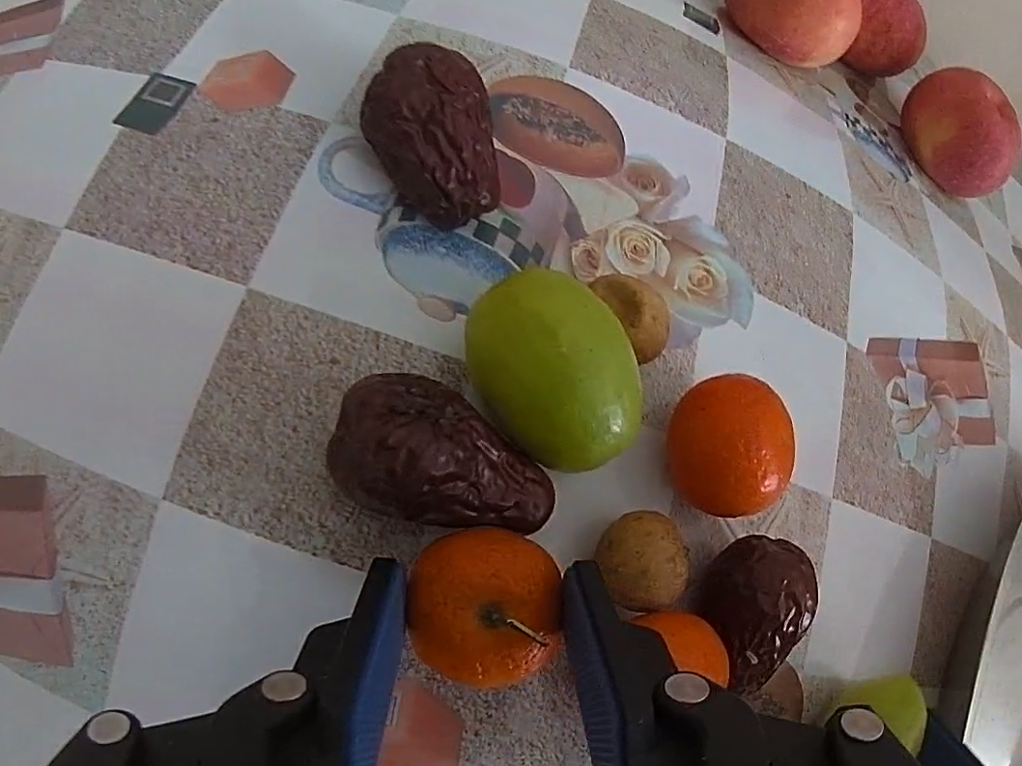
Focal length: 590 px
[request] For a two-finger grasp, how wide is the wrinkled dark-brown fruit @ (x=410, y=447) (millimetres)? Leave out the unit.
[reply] 29
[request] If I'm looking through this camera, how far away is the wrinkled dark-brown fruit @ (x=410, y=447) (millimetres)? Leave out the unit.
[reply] 123
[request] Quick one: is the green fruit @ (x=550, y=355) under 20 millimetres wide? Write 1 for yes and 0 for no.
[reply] 0
